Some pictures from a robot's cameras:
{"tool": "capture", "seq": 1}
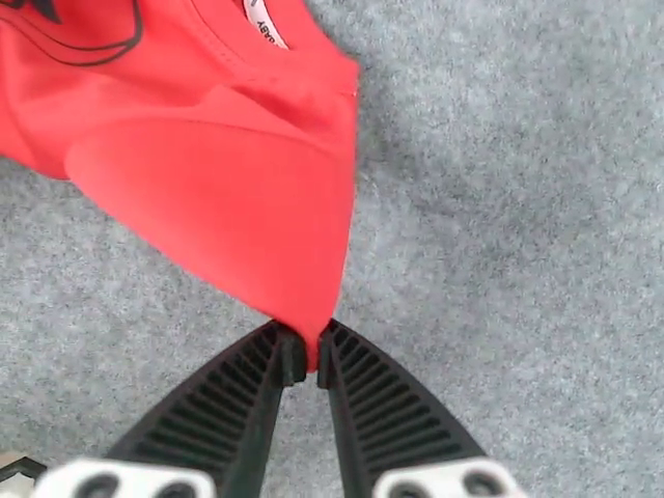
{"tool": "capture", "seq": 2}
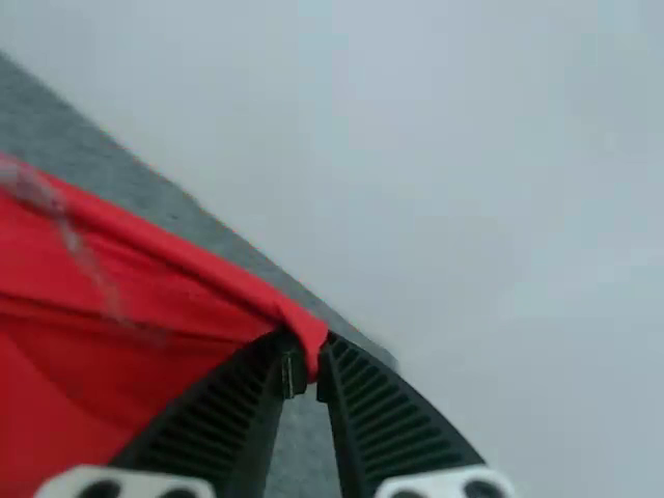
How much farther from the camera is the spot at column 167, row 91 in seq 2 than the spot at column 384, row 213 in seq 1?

20.7cm

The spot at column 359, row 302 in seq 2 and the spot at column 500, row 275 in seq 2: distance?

18.9cm

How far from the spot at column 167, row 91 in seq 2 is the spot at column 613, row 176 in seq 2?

45.5cm

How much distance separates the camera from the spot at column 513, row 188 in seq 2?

49.5cm

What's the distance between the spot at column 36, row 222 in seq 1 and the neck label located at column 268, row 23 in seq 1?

15.1cm

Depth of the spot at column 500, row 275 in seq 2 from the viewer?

57.4cm

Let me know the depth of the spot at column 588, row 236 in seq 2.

51.7cm

